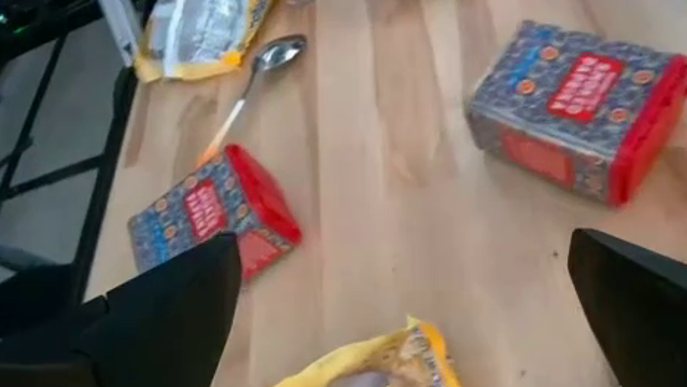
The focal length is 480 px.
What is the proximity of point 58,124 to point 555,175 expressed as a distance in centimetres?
247.9

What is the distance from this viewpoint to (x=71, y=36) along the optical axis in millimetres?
2660

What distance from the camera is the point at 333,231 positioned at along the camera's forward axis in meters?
0.288

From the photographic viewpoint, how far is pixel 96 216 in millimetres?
388

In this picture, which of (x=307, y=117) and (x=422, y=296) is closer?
(x=422, y=296)

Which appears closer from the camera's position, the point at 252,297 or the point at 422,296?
the point at 422,296

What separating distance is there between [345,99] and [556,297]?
7.42 inches

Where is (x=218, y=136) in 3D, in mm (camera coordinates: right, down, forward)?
(-93, -43, 367)

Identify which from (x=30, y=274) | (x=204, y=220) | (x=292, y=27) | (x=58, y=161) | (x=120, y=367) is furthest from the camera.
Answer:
(x=58, y=161)

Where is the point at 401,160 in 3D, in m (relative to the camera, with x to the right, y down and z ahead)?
(0.036, -0.020, 0.290)

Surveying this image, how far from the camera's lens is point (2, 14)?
0.597 metres

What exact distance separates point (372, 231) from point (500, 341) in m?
0.092

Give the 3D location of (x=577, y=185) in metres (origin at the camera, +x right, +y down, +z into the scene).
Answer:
(0.111, -0.004, 0.222)

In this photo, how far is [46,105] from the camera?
94.08 inches

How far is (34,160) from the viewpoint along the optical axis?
2177 millimetres

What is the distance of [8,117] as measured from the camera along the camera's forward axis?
2485mm

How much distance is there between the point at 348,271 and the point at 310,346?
45 mm

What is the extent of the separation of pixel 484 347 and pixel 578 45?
0.151 m

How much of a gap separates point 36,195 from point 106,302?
2.316 m

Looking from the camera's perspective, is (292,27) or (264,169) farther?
(292,27)

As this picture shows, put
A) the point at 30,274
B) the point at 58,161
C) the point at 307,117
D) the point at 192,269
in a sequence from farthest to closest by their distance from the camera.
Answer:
the point at 58,161
the point at 30,274
the point at 307,117
the point at 192,269

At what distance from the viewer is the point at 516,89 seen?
22.5 cm

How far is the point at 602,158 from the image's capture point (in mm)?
194
